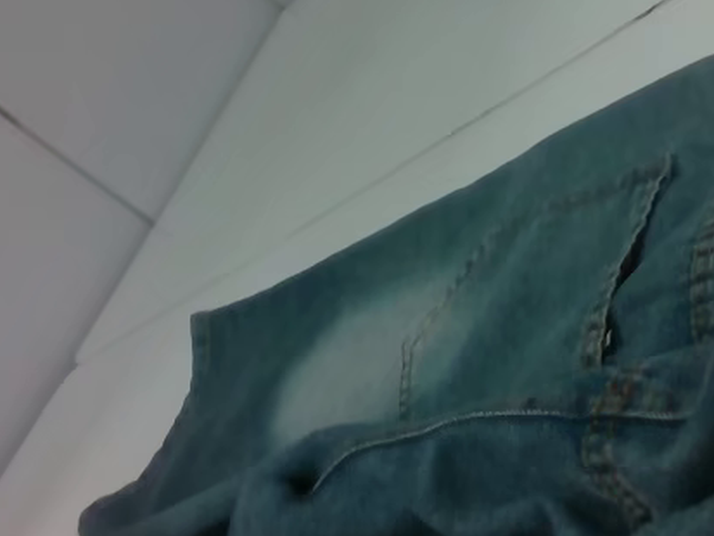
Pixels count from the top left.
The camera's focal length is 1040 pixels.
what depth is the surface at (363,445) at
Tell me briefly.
Looks like 37.1 centimetres.
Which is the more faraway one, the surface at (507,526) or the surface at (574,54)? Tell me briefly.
The surface at (574,54), it's more distant.
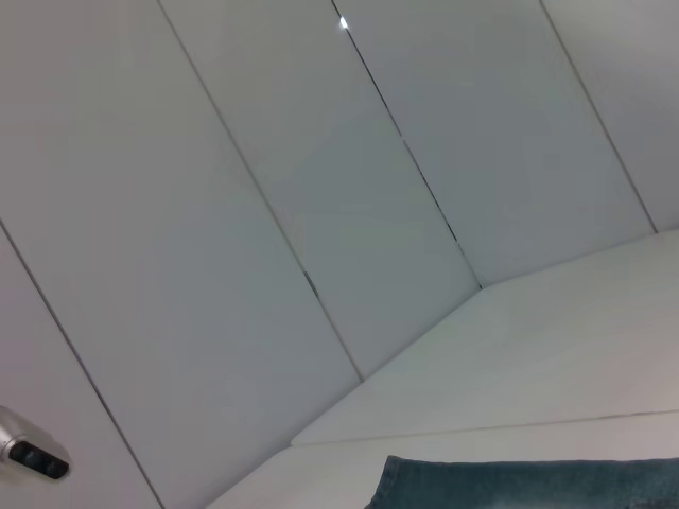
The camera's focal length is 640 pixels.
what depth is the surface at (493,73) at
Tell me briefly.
Looks like 113.3 centimetres.
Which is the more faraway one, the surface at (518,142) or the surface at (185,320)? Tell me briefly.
The surface at (518,142), it's more distant.
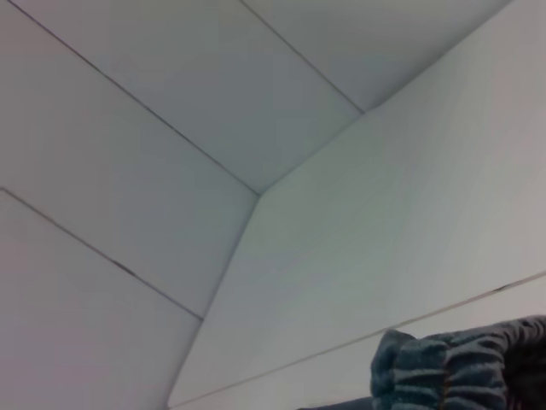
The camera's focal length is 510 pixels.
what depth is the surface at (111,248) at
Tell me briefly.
Looks like 101.9 centimetres.
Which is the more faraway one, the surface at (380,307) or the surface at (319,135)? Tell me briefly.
The surface at (319,135), it's more distant.
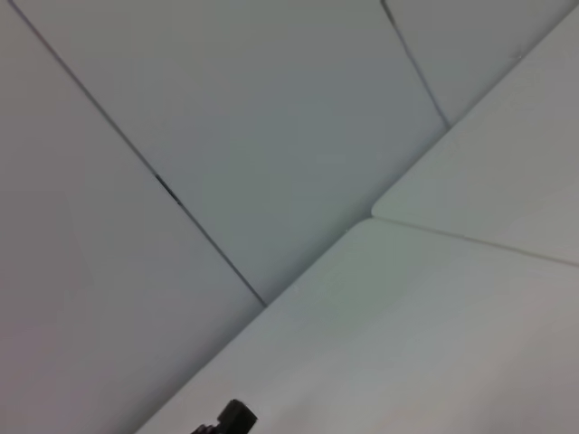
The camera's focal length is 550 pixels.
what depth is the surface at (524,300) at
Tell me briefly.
Looks like 49.0 centimetres.
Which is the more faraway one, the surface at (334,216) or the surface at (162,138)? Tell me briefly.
The surface at (334,216), it's more distant.
